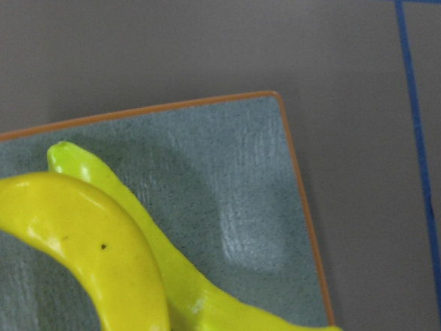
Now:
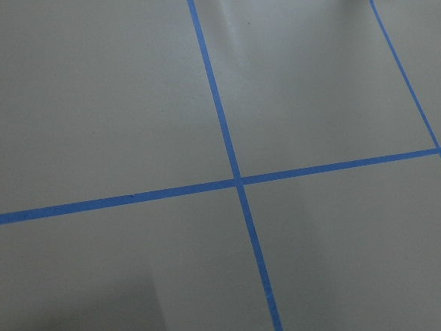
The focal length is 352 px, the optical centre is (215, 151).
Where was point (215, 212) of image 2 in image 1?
[368, 24]
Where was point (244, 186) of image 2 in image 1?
[403, 3]
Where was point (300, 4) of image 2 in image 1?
out of view
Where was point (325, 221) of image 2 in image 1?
out of view
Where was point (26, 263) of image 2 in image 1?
[171, 28]
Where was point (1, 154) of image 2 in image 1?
out of view
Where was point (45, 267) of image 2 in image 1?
[188, 37]
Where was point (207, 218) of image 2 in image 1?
[359, 27]
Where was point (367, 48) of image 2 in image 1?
out of view
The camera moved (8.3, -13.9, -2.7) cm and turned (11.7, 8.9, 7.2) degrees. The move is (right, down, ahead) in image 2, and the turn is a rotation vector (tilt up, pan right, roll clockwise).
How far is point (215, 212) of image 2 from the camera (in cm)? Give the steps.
Match in image 1: (368, 24)
Lens distortion: small
With the camera's turn undone = (368, 24) rotated by (-11.7, -8.9, -7.2) degrees = (290, 92)
Disparity in y = 92 - 212 = -120 px
Pixels from centre = 92 - 151 = -59 px
Depth = (focal length * move down - pixels from centre * move ahead) / disparity = (352 * (-13.9) - (-59) * (-2.7)) / (-120) = (-4892.8 - 159.3) / (-120) = -5052.1 / (-120) = 42.1 cm
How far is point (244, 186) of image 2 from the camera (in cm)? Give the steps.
Match in image 1: (403, 3)
Lens distortion: small
With the camera's turn undone = (403, 3) rotated by (-11.7, -8.9, -7.2) degrees = (315, 72)
Disparity in y = 72 - 186 = -114 px
Pixels from centre = 72 - 151 = -79 px
Depth = (focal length * move down - pixels from centre * move ahead) / disparity = (352 * (-13.9) - (-79) * (-2.7)) / (-114) = (-4892.8 - 213.3) / (-114) = -5106.1 / (-114) = 44.8 cm
